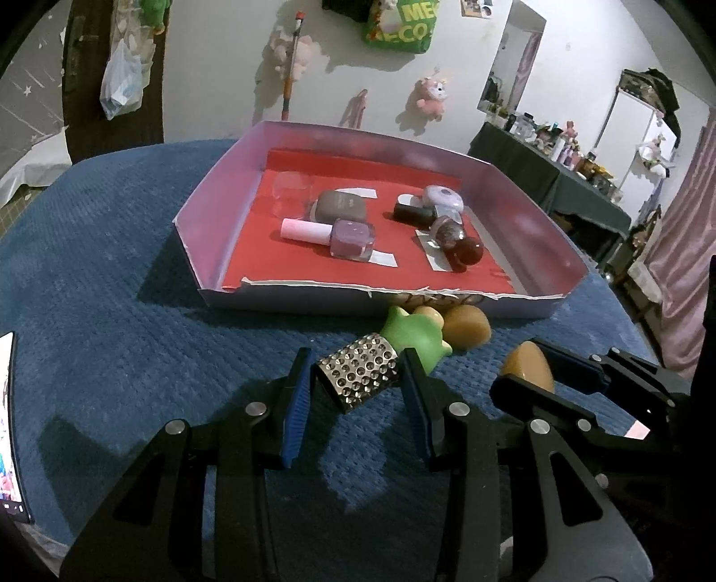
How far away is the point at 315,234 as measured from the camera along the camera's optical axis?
0.720ft

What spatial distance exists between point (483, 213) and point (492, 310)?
20.9cm

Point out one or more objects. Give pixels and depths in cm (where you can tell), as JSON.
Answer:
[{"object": "box", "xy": [215, 233], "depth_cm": 17.6}, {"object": "blue-covered table", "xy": [112, 313]}]

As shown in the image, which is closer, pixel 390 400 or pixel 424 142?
pixel 390 400

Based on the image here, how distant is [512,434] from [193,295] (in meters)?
0.199

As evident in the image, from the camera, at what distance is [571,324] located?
23.6 centimetres

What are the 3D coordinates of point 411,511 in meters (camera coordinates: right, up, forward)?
(0.030, -0.119, 0.108)

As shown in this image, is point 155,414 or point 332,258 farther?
point 332,258

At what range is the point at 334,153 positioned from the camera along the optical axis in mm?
306

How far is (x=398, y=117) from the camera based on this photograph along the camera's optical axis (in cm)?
130.2

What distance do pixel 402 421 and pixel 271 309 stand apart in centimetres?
10.6

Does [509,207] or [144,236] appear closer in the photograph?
[144,236]

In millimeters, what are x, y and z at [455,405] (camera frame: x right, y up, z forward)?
(32, -38, 77)

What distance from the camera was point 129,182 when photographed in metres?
0.256

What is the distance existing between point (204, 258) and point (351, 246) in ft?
0.363

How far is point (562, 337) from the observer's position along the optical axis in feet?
0.715

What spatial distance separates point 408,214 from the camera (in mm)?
281

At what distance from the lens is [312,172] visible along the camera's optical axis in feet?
1.031
